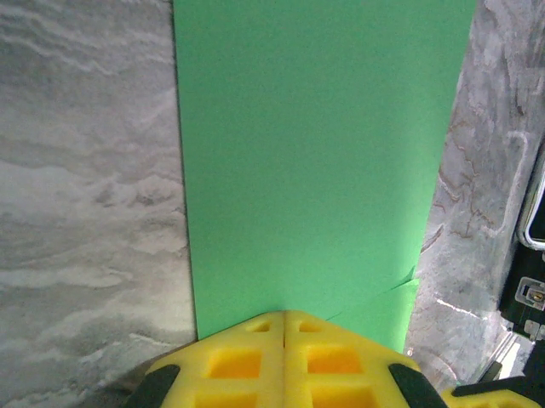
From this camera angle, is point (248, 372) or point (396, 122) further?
point (396, 122)

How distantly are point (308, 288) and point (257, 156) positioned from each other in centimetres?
4.5

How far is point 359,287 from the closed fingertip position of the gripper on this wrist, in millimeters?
39

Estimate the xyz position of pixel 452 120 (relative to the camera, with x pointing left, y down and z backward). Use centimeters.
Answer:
(-7.5, -3.6, -14.2)

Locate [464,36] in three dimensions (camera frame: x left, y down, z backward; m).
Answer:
(-0.072, -0.065, -0.127)

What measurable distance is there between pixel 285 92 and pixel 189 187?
0.030m

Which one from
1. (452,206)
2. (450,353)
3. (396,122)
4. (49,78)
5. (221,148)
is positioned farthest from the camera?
(450,353)

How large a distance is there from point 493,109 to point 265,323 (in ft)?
0.562

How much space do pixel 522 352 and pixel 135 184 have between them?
761mm

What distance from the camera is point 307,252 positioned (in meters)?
0.093

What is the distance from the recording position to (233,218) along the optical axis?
72mm

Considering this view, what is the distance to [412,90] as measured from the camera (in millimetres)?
110

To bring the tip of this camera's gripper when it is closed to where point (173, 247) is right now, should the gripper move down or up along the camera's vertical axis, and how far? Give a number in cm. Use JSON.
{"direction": "up", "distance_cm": 2.7}

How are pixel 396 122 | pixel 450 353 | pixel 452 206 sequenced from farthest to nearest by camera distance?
1. pixel 450 353
2. pixel 452 206
3. pixel 396 122

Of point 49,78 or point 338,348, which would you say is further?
point 338,348

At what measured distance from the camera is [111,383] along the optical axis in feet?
0.206

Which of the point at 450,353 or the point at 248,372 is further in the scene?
the point at 450,353

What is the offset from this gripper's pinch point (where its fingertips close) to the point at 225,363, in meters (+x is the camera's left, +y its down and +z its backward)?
(0.012, -0.001, 0.021)

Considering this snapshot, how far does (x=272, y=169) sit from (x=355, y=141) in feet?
0.103

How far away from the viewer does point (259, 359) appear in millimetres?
69

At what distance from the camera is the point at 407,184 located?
0.125m

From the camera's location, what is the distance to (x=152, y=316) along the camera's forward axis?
0.065 metres

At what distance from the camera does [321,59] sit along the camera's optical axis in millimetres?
78

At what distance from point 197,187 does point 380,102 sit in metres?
0.063

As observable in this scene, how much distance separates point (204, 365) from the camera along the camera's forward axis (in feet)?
0.213

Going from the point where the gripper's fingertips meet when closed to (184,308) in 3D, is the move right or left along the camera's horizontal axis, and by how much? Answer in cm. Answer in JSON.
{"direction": "left", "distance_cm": 2.1}

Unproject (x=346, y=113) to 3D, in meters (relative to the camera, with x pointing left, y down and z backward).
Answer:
(-0.018, -0.024, -0.089)
